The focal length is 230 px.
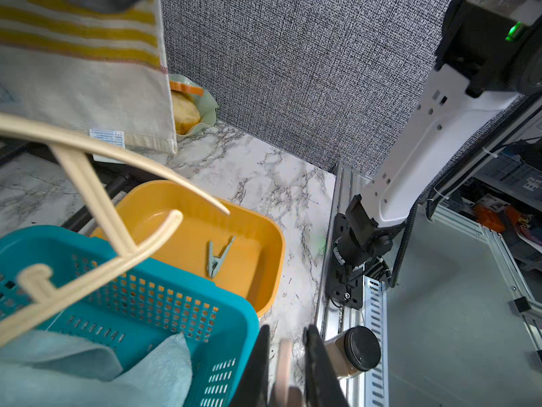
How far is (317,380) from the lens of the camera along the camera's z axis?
6.1 cm

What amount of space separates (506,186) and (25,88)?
2310 mm

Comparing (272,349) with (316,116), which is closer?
(272,349)

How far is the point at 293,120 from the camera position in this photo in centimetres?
63.6

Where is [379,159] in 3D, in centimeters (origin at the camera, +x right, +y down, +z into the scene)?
(31.4, -11.7, 63.6)

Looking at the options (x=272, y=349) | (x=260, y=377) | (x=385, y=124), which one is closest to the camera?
(x=260, y=377)

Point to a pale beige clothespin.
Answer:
(283,363)

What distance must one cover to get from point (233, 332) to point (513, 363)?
57.2cm

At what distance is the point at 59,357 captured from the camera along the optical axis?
23.7cm

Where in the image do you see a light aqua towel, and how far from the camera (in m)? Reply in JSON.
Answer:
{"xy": [154, 370], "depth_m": 0.254}

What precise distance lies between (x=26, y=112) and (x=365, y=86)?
1.924ft

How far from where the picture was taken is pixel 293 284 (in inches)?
15.43

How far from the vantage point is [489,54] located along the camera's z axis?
0.166 metres

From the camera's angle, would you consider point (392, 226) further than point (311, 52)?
No

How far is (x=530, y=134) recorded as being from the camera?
1.514 ft

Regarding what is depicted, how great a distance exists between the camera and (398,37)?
46.6cm

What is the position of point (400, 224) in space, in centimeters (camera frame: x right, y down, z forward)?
(19.9, 2.9, 33.6)

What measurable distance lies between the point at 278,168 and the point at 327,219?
170 mm

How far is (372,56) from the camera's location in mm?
498
